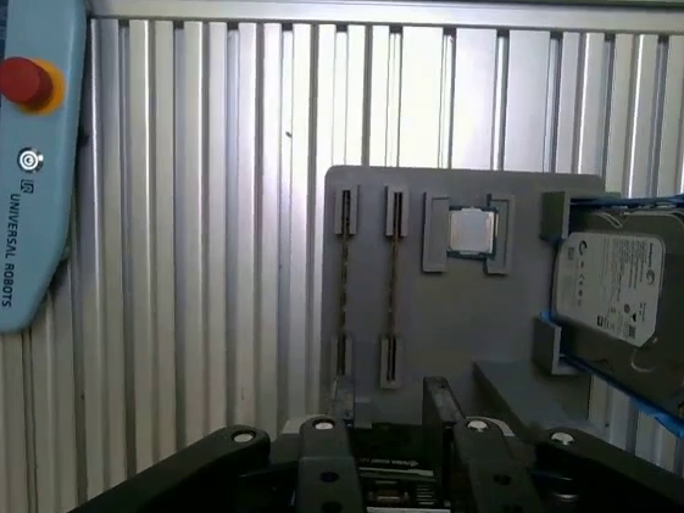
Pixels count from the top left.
Question: Guess how far the spot at x=83, y=98 is from the lens. (in mm) Tell me briefly.
Answer: The camera is separated from the spot at x=83, y=98 by 357 mm.

Question: is the spot at x=606, y=341 more distant from the lens than the grey holder @ x=451, y=328
Answer: No.

Question: What depth does the camera see the spot at x=44, y=227 at? (in mm) Tell me briefly.
Answer: The estimated depth of the spot at x=44, y=227 from the camera is 336 mm.

Question: Tell me how far into the scene the spot at x=373, y=204 sits, measured from the camera. (in mm) Tell me briefly.
Answer: The spot at x=373, y=204 has a depth from the camera of 350 mm.

